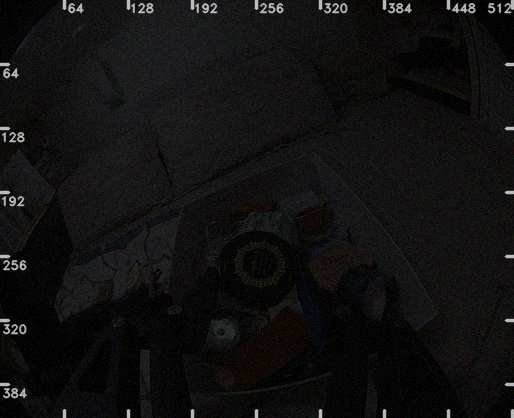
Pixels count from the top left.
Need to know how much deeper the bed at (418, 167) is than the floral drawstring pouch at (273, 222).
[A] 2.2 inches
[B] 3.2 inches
[B]

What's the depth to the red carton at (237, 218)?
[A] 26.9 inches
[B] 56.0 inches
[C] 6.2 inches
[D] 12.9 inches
[D]

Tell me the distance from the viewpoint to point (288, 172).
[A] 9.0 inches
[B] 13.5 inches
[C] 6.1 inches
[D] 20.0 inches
[B]

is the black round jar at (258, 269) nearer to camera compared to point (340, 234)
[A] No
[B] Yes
[B]

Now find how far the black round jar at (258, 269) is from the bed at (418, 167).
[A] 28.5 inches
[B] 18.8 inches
[B]

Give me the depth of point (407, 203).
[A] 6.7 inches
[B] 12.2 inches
[B]

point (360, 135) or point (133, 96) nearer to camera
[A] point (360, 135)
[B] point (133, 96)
[A]

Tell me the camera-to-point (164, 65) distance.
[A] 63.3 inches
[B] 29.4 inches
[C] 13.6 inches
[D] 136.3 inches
[B]

